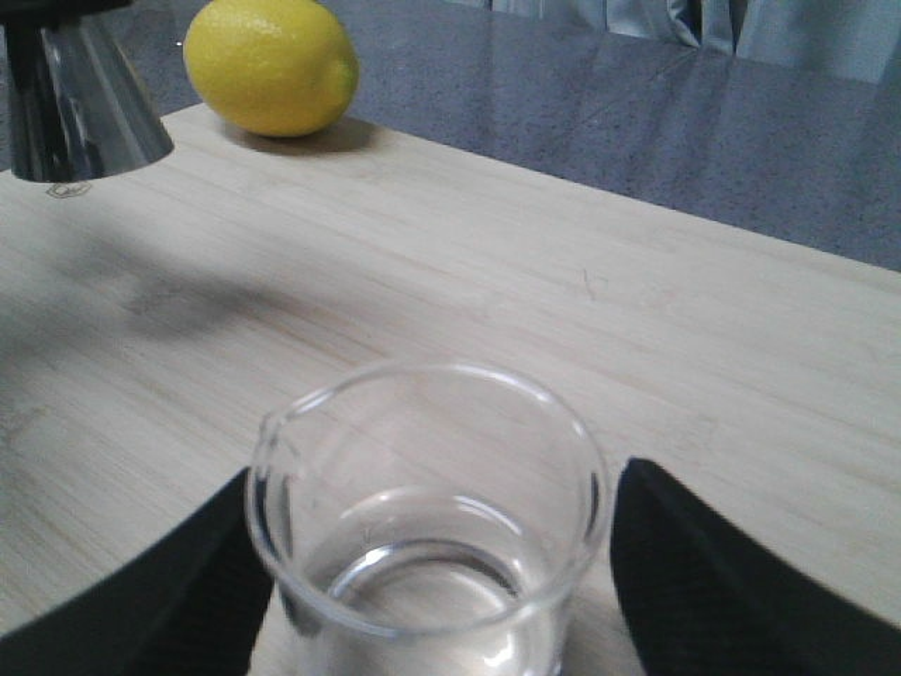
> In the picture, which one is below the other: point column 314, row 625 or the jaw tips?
point column 314, row 625
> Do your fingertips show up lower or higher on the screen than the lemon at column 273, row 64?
lower
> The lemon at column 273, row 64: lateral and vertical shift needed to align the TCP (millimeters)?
left: 76, then up: 70
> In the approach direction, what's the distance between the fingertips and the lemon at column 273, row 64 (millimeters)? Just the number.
221
